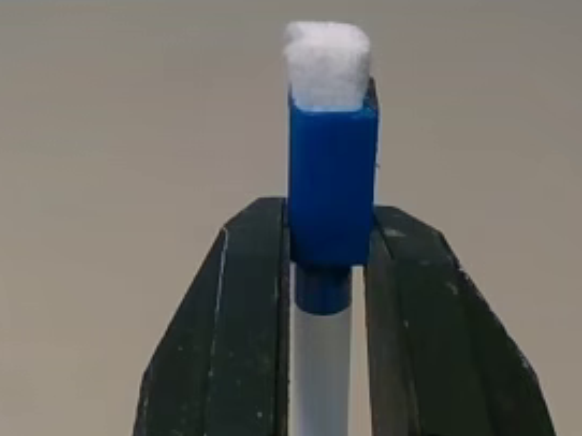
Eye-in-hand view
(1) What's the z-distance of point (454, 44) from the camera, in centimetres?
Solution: Point (454, 44) sits about 79.4 cm away.
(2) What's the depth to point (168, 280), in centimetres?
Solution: Its depth is about 50.4 cm.
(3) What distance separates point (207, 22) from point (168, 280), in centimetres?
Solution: 43.9 cm or so.
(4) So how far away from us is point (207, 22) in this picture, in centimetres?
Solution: About 87.1 cm from the camera.
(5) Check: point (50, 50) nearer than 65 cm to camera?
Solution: No
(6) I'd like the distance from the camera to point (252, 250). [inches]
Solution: Approximately 4.3 in.
